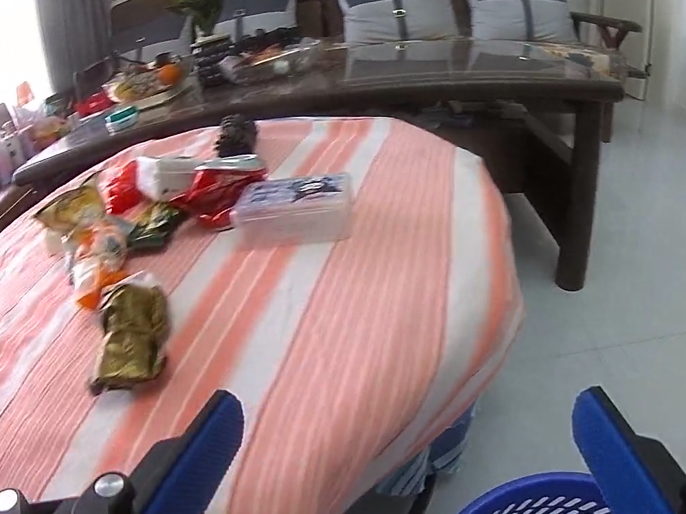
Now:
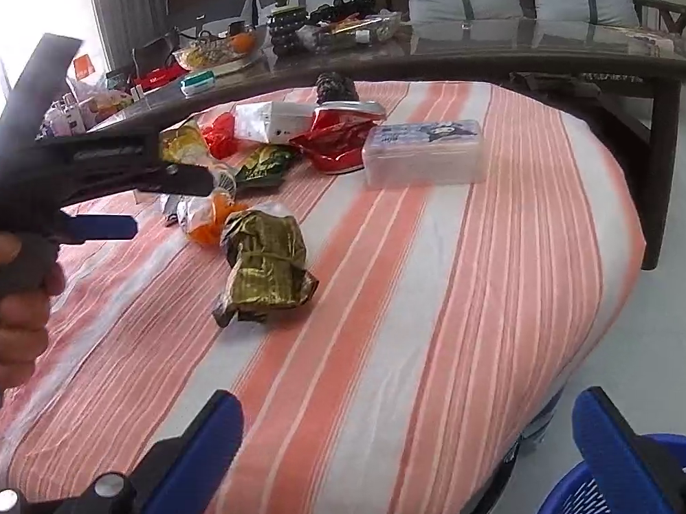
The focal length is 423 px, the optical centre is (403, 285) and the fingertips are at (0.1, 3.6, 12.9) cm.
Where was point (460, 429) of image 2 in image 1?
[273, 500]
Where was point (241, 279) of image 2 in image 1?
[107, 354]
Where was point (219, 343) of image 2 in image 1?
[96, 409]
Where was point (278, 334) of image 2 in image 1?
[141, 402]
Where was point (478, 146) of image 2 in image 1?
[343, 203]
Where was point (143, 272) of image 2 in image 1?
[47, 332]
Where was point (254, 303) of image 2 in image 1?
[115, 377]
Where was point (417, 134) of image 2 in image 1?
[285, 192]
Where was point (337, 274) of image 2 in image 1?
[195, 343]
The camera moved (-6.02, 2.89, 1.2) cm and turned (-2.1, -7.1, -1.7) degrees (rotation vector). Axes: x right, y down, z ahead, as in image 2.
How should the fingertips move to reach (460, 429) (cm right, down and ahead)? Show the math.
Same point in image 1: (273, 500)
Lens distortion: too large to triangulate
Depth ≈ 15.5 cm
Right of the camera ≈ 2.2 cm
Down from the camera ≈ 5.5 cm
From the fingertips = (right, down, depth) − fingertips = (2.2, 5.5, 15.5) − (0.1, 3.6, 12.9) = (2.1, 1.9, 2.6) cm
Between the fingers? no
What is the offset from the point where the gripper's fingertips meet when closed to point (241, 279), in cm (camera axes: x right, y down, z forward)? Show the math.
Same point in image 1: (107, 354)
Lens distortion: too large to triangulate
Depth ≈ 19.8 cm
Right of the camera ≈ -8.0 cm
Down from the camera ≈ -0.3 cm
From the fingertips = (right, down, depth) − fingertips = (-8.0, -0.3, 19.8) − (0.1, 3.6, 12.9) = (-8.1, -3.9, 6.9) cm
Between the fingers? no
